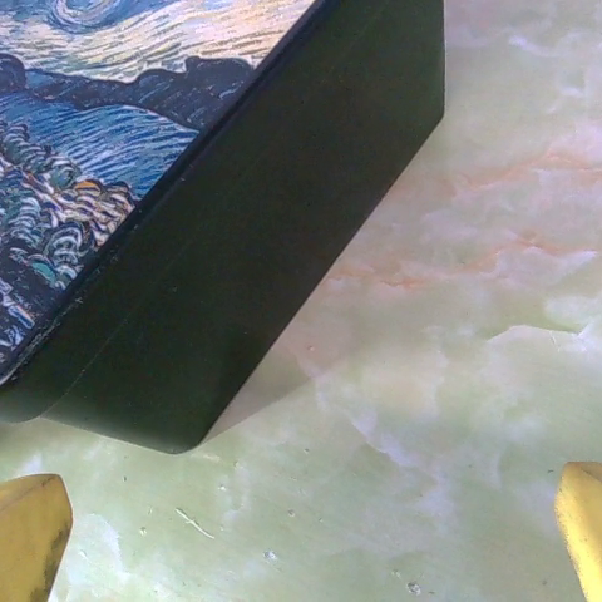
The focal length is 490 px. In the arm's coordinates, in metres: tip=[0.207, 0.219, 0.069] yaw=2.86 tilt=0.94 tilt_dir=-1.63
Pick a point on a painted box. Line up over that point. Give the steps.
Painted box: pixel (136, 178)
Where the gripper would land: (367, 512)
Offset right in the image ≈ -0.029 m
Offset up in the image ≈ 0.060 m
Image right, in the arm's axes = (cos(yaw), sin(yaw)) = (cos(2.86), sin(2.86)) = (-0.961, 0.278)
Image up, in the arm's axes = (-sin(yaw), cos(yaw)) = (-0.278, -0.961)
Move = offset right * image right + offset up * image up = -0.029 * (-0.961, 0.278) + 0.060 * (-0.278, -0.961) = (0.011, -0.066) m
Target = tip + move = (0.207, 0.219) + (0.011, -0.066) = (0.218, 0.153) m
Length of the move = sqrt(0.011^2 + (-0.066)^2) = 0.067 m
Lined up already (within 0.02 m)? 0.067 >= 0.02, so no
